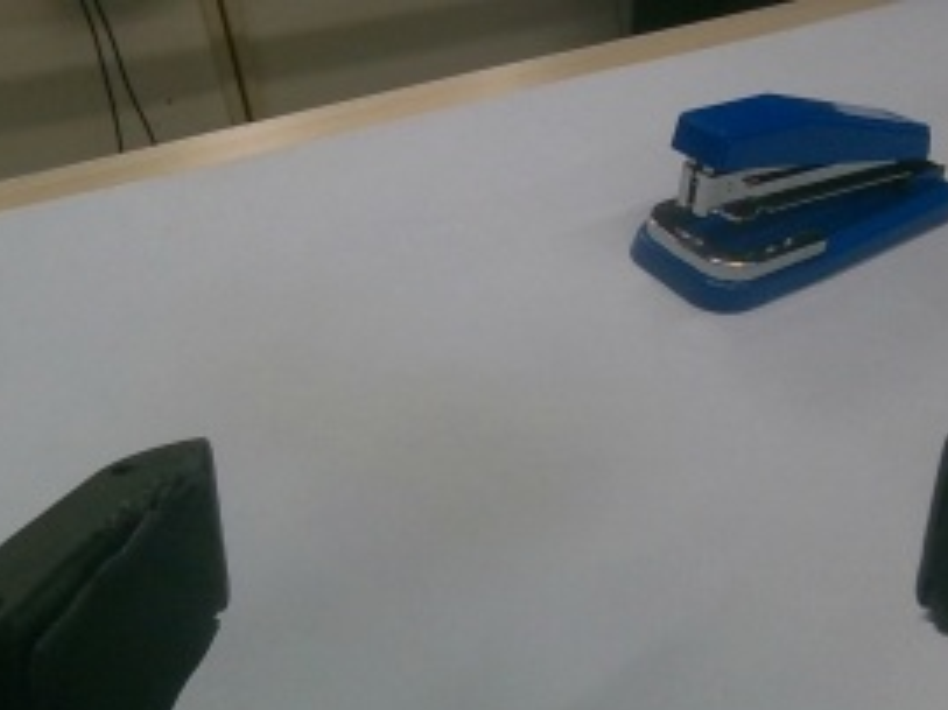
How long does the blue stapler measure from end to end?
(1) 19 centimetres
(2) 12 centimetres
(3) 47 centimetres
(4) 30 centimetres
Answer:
2
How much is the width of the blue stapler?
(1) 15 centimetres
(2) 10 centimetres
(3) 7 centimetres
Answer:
3
